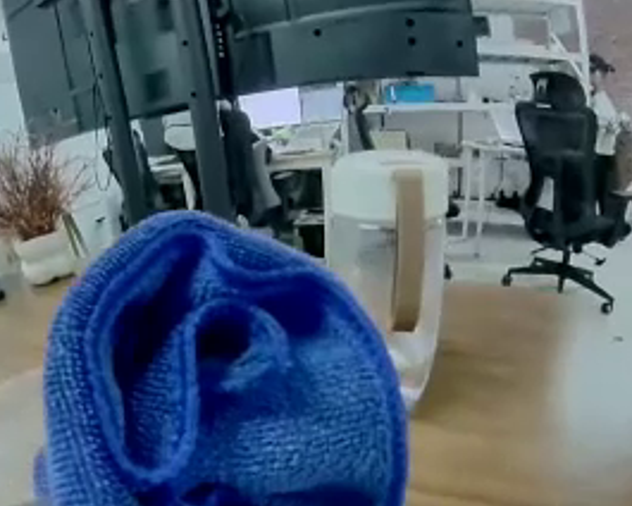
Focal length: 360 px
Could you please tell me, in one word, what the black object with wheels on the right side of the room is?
Chair
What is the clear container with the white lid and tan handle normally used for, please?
It is normally used for holding and pouring drinks such as water.
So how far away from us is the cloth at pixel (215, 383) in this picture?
8.1 cm
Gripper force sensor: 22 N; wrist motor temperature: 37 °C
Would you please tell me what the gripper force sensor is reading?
The gripper force sensor is reading 22 N.
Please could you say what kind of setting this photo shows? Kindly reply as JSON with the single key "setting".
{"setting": "office"}
